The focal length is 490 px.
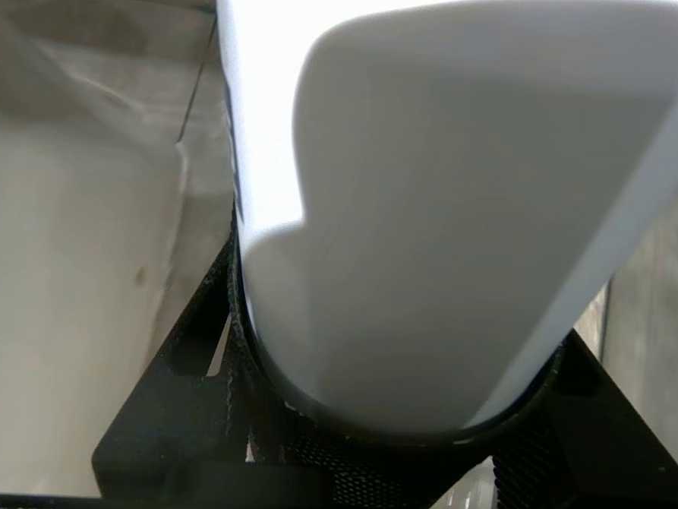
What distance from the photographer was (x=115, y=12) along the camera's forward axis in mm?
534

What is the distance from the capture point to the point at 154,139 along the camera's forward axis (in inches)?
19.25

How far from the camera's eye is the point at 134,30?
52.8cm

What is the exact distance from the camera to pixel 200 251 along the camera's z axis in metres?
0.46

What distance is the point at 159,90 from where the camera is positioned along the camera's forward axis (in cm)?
51.3

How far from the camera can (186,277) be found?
44.4 cm

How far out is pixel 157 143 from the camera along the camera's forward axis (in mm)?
484
